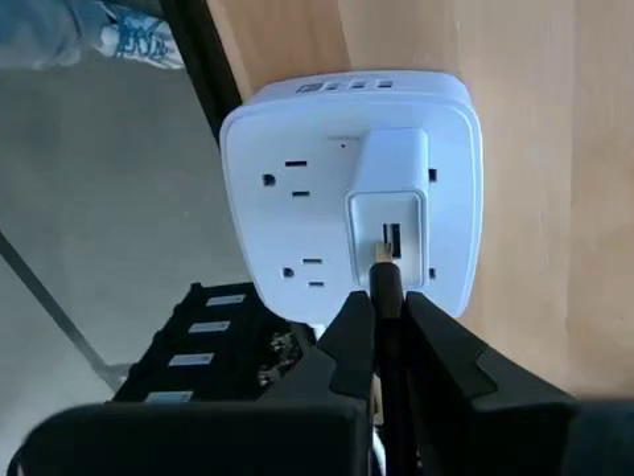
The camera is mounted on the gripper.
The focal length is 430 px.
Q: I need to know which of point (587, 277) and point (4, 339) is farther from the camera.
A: point (4, 339)
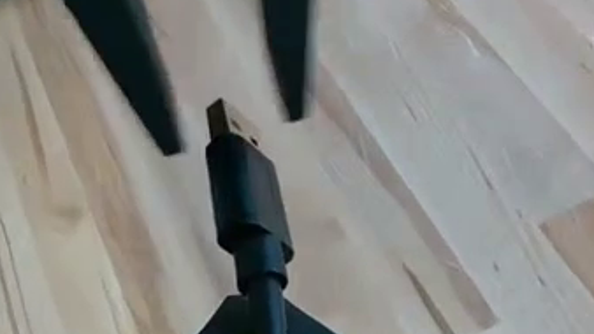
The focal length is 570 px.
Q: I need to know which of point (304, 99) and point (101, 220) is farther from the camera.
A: point (101, 220)
